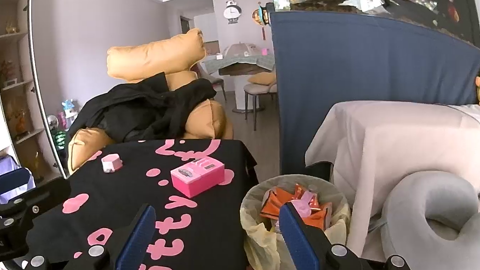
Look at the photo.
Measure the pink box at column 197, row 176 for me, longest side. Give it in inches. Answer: In the real world, the longest dimension of the pink box at column 197, row 176 is about 4.9 in.
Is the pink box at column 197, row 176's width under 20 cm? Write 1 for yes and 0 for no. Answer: 1
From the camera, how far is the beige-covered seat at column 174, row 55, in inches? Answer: Measured from the camera, the beige-covered seat at column 174, row 55 is 47.9 in away.
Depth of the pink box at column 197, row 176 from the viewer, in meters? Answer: From where the picture was taken, the pink box at column 197, row 176 is about 0.477 m away.
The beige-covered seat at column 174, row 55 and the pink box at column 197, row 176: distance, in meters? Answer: The distance from the beige-covered seat at column 174, row 55 to the pink box at column 197, row 176 is 0.995 m.
